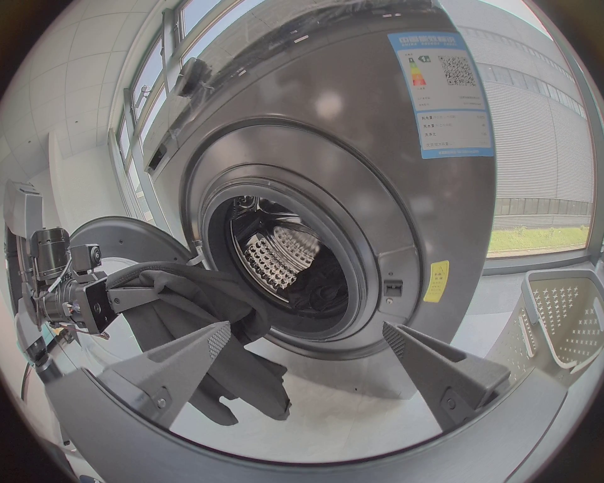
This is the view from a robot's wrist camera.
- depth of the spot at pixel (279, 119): 5 in.
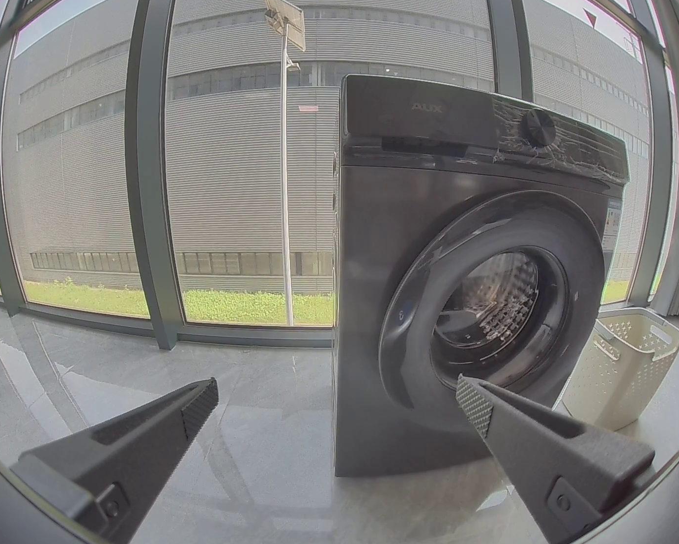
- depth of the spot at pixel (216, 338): 42 in.
